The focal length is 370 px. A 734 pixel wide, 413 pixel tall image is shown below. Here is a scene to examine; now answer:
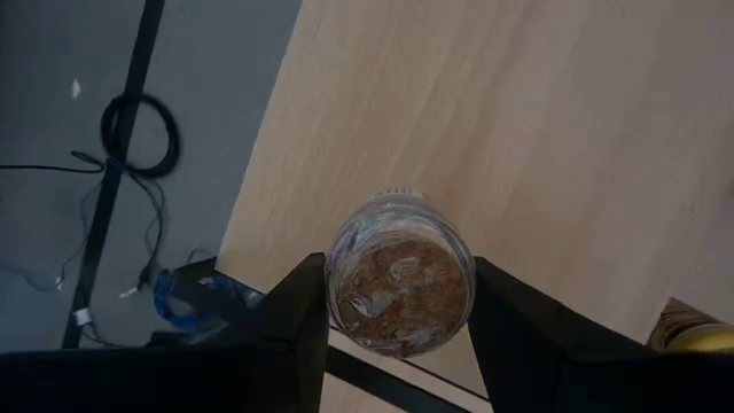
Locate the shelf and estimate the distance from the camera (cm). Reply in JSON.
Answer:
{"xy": [551, 149], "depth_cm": 15.3}

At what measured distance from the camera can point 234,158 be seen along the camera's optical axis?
3.831 ft

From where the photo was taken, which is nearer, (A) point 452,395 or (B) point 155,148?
(A) point 452,395

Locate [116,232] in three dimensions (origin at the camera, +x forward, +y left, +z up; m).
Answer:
(1.282, 0.881, -0.079)

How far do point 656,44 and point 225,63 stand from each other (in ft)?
4.006

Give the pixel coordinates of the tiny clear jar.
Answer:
(400, 272)

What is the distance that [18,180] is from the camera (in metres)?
1.358

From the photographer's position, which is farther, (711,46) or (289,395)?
(711,46)

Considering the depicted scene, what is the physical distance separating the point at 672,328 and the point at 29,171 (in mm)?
1830

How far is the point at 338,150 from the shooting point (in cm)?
17.0

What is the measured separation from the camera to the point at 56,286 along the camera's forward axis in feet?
4.441

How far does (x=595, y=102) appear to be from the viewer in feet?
0.488

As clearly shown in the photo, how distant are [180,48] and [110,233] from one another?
2.228ft

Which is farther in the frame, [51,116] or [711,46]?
[51,116]

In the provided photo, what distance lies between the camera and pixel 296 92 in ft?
0.565

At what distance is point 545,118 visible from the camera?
6.02 inches

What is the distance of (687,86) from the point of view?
14.2 cm

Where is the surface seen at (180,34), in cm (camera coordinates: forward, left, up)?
(118.1, 60.6, 56.1)

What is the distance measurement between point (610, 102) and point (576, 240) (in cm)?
5.7
